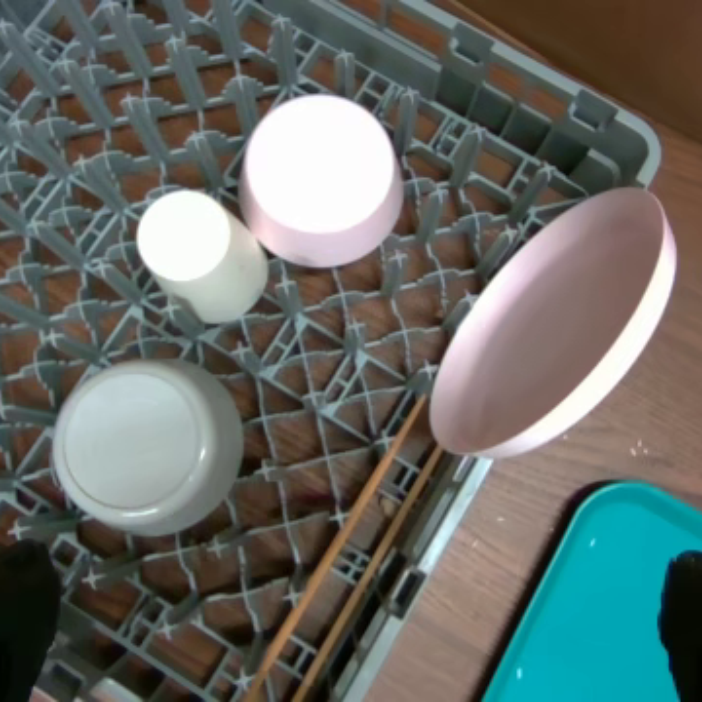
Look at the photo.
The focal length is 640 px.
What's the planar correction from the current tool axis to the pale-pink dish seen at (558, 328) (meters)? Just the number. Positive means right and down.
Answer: (+0.12, +0.09)
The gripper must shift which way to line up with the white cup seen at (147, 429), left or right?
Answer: left
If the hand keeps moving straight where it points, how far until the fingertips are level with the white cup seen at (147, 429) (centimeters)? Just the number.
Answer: 25
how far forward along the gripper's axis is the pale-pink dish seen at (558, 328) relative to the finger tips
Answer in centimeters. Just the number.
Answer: 28
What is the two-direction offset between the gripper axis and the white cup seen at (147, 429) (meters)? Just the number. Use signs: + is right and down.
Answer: (-0.13, +0.14)
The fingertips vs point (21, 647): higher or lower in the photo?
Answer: higher
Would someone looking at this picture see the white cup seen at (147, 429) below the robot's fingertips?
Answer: no
